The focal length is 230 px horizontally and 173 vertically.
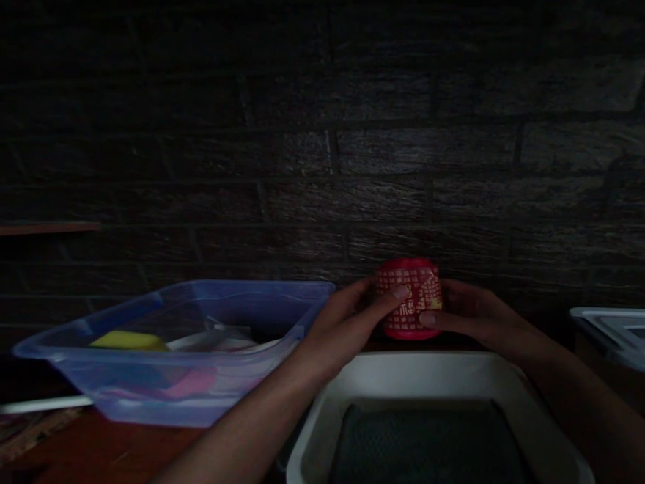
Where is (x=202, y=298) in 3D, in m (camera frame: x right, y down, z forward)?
(-0.228, 0.153, 0.580)

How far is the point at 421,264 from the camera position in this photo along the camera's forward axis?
0.239 meters

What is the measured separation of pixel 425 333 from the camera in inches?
8.57

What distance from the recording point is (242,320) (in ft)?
1.877

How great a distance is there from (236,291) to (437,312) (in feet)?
1.456

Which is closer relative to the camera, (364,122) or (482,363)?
(482,363)

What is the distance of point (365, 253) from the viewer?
461 mm

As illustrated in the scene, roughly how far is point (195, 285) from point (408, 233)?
451 mm

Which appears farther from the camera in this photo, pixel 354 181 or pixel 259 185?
pixel 259 185

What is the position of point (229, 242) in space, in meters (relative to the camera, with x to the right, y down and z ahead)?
(-0.175, 0.001, 0.559)

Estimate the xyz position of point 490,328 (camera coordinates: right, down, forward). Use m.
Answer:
(0.154, 0.109, 0.182)

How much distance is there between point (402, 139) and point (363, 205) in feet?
0.532

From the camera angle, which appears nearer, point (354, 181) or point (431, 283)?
point (431, 283)

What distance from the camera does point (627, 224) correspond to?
10.20 inches

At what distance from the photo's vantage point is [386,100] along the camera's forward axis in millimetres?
354

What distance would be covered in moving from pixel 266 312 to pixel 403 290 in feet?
1.322

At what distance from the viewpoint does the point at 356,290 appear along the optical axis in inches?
10.25

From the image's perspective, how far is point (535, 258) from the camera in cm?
33.7

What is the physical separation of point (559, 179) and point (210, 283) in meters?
0.703

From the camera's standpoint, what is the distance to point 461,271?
0.402 meters

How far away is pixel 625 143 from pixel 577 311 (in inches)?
14.91
